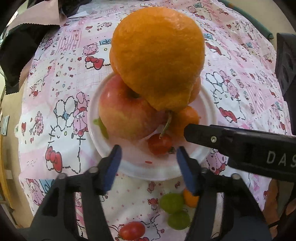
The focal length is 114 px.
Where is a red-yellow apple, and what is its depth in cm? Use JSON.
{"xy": [123, 111], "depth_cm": 10.6}
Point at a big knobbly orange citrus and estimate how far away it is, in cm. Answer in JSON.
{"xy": [157, 61], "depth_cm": 6.4}
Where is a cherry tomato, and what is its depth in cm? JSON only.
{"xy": [158, 143], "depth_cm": 13.7}
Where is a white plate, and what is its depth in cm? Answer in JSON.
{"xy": [129, 166], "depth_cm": 12.8}
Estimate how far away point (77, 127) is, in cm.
15.3
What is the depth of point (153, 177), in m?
0.12
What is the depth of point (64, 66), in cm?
19.4
